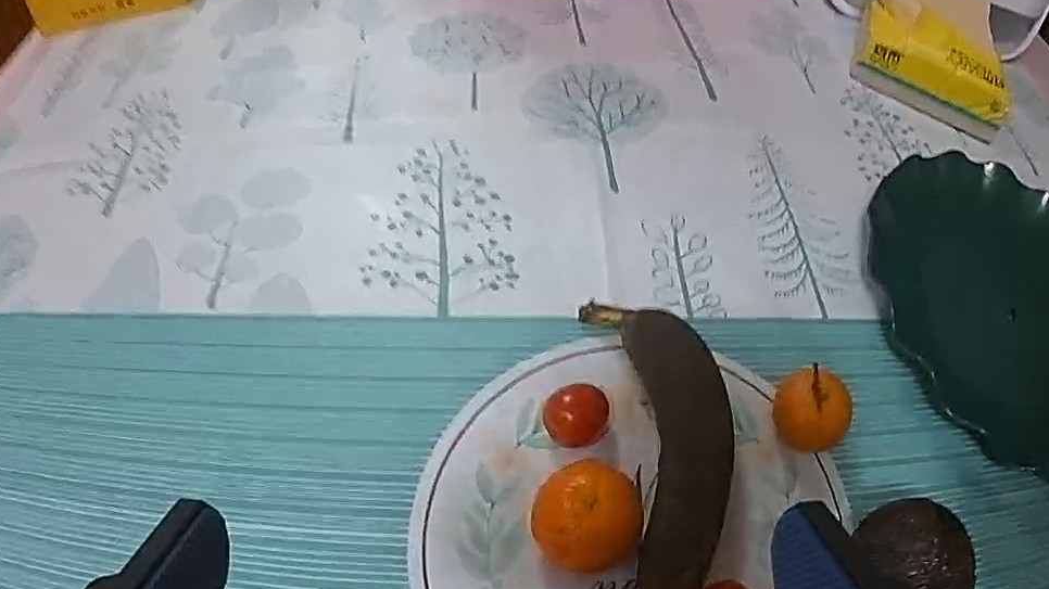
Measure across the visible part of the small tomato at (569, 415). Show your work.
Real span: about 3.0 cm
Edge pixels: (541, 415), (610, 415)
Span in the image = 610 - 541 = 69 px
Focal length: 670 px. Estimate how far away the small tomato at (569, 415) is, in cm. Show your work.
Depth = focal length * real span / span in the image = 670 * 3.0 / 69 = 29.1 cm
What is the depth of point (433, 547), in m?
0.270
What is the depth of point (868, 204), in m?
0.377
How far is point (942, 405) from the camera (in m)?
0.274
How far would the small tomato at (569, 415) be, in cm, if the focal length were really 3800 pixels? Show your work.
Depth = focal length * real span / span in the image = 3800 * 3.0 / 69 = 165.2 cm
